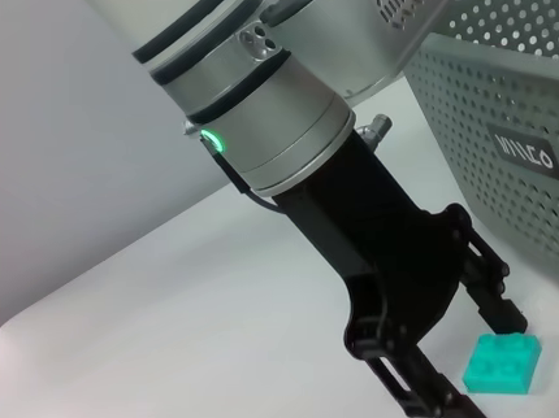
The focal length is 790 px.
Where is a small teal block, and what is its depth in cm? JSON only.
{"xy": [502, 365], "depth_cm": 38.1}
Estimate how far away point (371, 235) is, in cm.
33.6
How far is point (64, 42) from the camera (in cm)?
70.9
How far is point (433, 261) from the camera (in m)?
0.35
